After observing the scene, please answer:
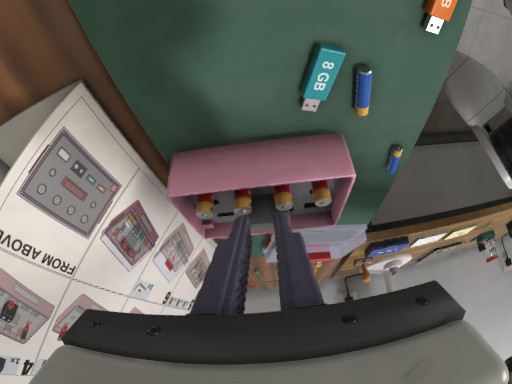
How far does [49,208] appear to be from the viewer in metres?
0.158

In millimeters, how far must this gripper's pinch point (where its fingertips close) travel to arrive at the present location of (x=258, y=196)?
49

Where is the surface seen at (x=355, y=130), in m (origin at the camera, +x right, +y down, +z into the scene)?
(0.090, -0.055, 0.216)

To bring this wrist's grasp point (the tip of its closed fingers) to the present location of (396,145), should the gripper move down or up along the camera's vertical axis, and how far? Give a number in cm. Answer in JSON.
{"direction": "up", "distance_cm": 7.6}

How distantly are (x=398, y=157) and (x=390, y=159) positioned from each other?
0.011 metres

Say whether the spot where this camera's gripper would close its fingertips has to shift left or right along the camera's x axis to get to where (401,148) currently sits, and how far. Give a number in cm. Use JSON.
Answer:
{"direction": "right", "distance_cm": 14.2}

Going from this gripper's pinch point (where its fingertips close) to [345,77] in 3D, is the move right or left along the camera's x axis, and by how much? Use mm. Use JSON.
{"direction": "right", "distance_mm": 59}

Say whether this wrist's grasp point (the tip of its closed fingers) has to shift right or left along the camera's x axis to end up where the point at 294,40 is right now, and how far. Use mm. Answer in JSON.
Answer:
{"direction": "right", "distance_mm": 19}

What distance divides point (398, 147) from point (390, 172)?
0.041 metres

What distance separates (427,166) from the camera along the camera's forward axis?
1.242m

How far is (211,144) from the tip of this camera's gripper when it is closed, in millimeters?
85

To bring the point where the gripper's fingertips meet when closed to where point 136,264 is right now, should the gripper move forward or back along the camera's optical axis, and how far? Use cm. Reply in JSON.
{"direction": "forward", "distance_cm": 7.4}

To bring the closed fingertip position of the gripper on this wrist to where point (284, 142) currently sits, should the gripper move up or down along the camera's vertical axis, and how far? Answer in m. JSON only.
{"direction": "up", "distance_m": 0.071}

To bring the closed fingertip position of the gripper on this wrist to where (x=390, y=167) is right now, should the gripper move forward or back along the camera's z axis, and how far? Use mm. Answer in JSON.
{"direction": "forward", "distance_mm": 49}

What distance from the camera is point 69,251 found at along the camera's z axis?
0.186 meters

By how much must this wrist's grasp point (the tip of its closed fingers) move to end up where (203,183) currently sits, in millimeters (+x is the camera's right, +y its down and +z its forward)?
(-48, -36, 1)

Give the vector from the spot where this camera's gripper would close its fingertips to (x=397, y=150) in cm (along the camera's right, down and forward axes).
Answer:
(13.6, -7.0, 2.4)

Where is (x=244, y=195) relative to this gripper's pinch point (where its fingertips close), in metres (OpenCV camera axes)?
(-0.015, -0.026, 0.010)

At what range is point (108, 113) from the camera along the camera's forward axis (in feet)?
0.622
